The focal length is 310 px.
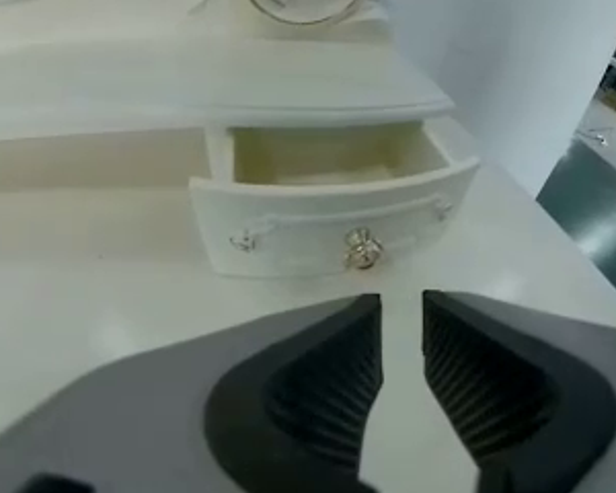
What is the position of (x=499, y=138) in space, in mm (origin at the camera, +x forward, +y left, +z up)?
(469, -349, 184)

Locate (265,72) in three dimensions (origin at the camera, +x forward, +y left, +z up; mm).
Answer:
(205, 36, 123)

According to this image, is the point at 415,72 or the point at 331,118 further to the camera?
the point at 415,72

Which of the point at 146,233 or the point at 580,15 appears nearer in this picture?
the point at 146,233

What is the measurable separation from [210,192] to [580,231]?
6.780ft

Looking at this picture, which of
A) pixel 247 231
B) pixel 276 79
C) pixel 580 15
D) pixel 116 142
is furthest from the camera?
pixel 580 15

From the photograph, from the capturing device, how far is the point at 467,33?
29.9cm

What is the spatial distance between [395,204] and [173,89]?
16.0cm

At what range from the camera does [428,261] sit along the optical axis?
0.748 ft

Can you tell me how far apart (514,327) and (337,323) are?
0.163 ft

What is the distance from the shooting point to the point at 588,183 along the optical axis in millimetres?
1693

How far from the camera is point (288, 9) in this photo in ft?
0.73

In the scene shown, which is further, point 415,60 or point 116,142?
point 415,60

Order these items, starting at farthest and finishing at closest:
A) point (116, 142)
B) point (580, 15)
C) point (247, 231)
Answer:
point (580, 15) → point (116, 142) → point (247, 231)

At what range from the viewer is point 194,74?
0.652 ft

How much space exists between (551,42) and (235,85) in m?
0.50

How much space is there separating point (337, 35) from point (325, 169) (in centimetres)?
13.7

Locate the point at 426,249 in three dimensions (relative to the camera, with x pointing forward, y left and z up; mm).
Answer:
(234, -90, -5)

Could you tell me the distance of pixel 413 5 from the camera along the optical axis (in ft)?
0.86

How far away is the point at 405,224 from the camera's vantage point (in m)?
0.19

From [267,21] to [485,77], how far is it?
334 millimetres

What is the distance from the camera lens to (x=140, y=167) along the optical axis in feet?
0.82

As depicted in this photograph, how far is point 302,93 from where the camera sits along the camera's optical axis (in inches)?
7.45
